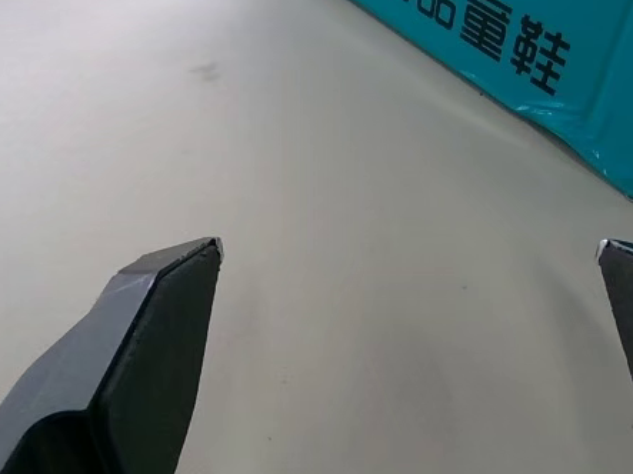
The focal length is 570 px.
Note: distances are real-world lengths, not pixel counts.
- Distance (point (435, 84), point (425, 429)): 11.6 centimetres
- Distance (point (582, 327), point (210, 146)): 11.4 centimetres
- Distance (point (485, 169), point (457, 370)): 6.4 centimetres
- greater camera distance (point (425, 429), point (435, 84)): Point (435, 84)
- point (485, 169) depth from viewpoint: 15.8 centimetres
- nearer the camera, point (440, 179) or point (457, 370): Point (457, 370)
